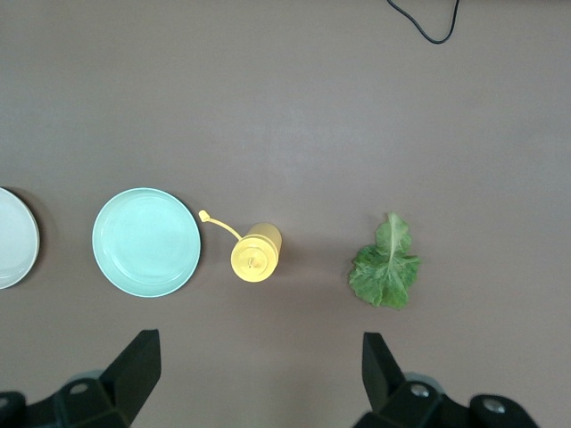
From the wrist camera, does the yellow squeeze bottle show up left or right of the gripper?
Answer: Left.
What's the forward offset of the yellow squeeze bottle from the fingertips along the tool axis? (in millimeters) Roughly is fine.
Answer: 289 millimetres.
